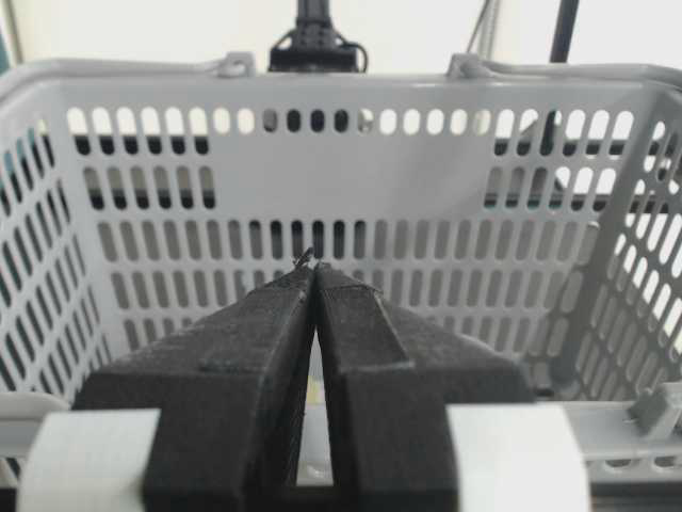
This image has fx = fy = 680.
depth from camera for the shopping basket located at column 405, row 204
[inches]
18.7 in

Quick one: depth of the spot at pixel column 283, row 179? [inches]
18.0 in

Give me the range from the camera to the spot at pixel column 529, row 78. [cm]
41.8 cm

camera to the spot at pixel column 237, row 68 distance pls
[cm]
41.0 cm

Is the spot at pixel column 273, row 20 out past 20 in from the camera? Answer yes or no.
Yes

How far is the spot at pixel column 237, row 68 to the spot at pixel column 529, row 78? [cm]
17.9 cm

